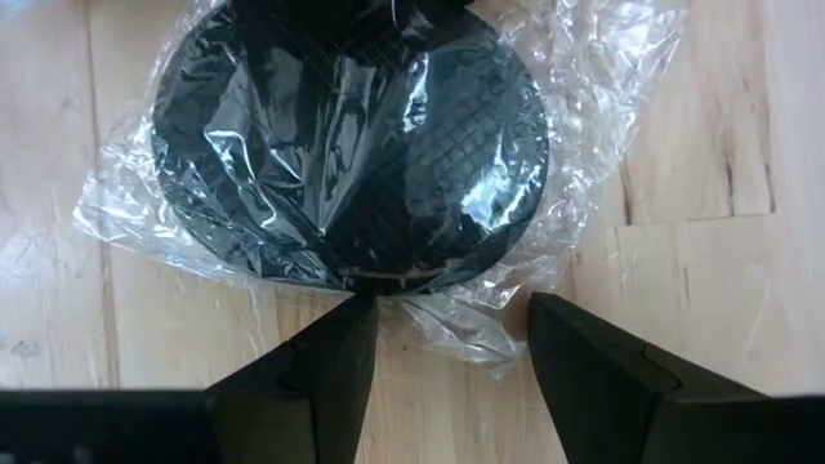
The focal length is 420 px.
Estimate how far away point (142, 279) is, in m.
0.11
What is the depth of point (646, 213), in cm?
10.3
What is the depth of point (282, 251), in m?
0.10
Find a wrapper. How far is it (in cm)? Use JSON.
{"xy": [370, 143], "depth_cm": 9.5}
